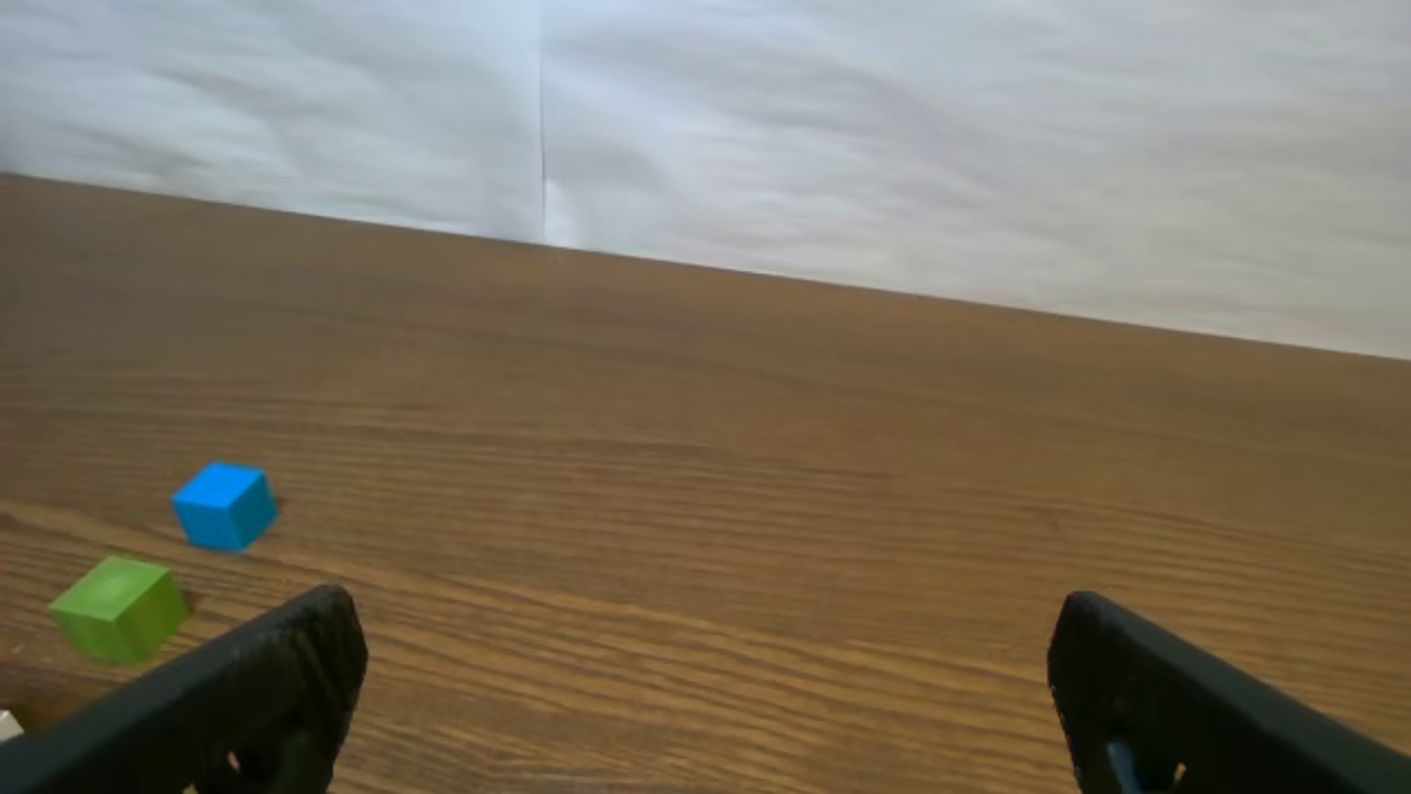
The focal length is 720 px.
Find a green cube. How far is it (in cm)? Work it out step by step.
Location: (120, 609)
Edges: (90, 571), (155, 648)
Size in pixels = √((155 - 90)² + (648 - 571)²) = 101 px
Actual size ≈ 3.8 cm
Distance from the camera = focal length · actual size / size in pixels = 720 · 3.8 / 101 = 27.1 cm
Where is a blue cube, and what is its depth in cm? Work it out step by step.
Location: (223, 503)
Edges: (189, 540), (263, 474)
Size in pixels = √((263 - 189)² + (540 - 474)²) = 99 px
Actual size ≈ 4.2 cm
Distance from the camera = focal length · actual size / size in pixels = 720 · 4.2 / 99 = 30.5 cm
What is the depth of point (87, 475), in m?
0.357
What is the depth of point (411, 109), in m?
0.600
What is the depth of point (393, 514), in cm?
35.1
